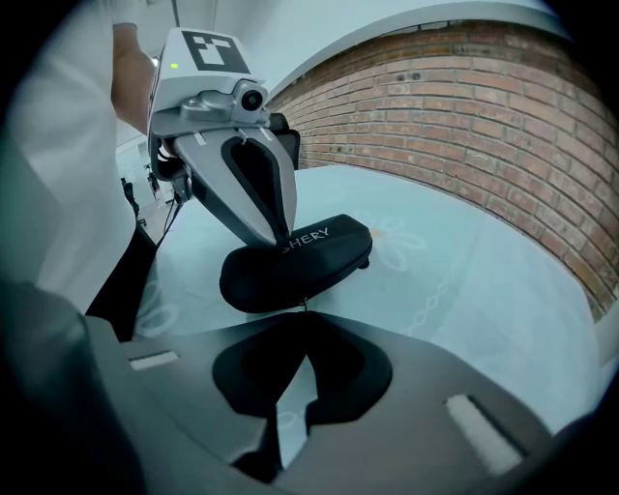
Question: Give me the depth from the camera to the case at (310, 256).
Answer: approx. 11cm

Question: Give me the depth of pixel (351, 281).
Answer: approx. 15cm

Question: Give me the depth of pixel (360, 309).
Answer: approx. 13cm

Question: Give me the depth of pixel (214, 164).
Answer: approx. 8cm

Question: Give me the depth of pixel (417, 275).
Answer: approx. 15cm

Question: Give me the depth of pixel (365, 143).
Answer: approx. 64cm

